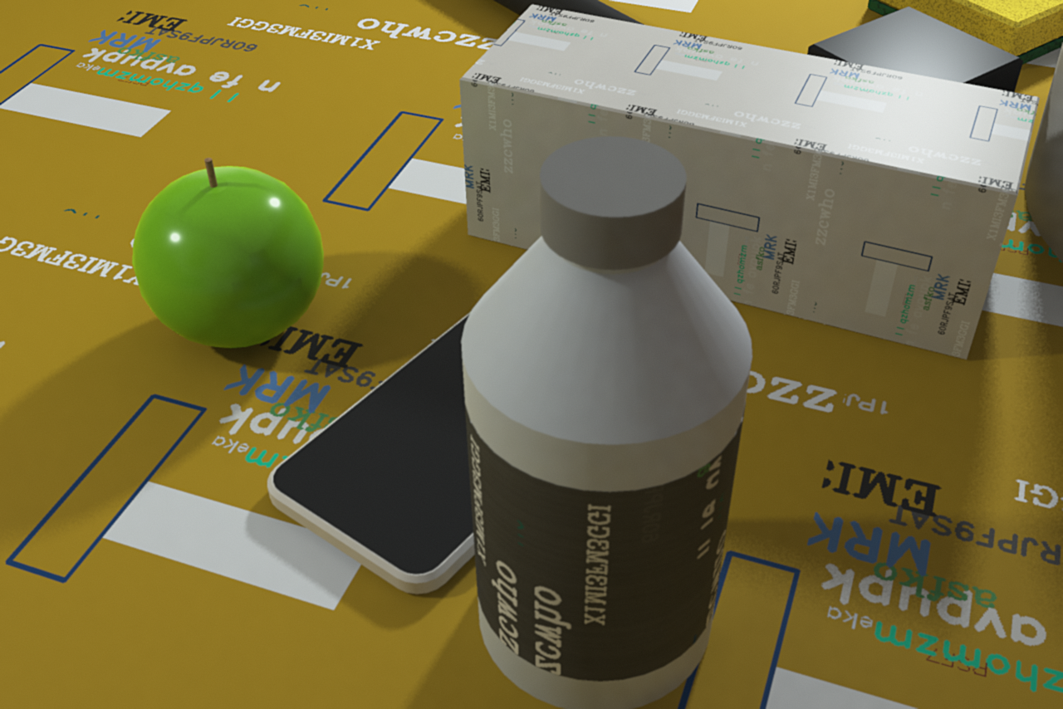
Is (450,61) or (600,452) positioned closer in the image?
(600,452)

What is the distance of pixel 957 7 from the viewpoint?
0.579m

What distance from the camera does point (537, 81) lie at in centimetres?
42.9

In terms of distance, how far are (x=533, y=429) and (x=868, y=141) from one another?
0.202 meters

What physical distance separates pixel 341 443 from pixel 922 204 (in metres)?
0.204

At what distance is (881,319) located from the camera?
42.3 cm

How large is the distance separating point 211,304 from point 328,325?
0.055 metres

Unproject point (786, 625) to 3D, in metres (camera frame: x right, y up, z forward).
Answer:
(0.072, -0.077, 0.337)

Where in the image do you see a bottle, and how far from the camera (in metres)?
[603,436], 0.249 metres

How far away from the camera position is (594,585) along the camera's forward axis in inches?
11.06

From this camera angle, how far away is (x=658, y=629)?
0.975 ft

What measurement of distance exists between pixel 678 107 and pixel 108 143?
0.269 m

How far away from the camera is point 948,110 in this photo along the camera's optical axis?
1.348ft

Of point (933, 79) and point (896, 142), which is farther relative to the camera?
point (933, 79)

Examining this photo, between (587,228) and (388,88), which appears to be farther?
(388,88)

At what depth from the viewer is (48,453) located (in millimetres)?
391

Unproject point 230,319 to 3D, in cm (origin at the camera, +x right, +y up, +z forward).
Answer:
(-10.0, 1.2, 39.7)

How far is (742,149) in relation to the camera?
0.403 m
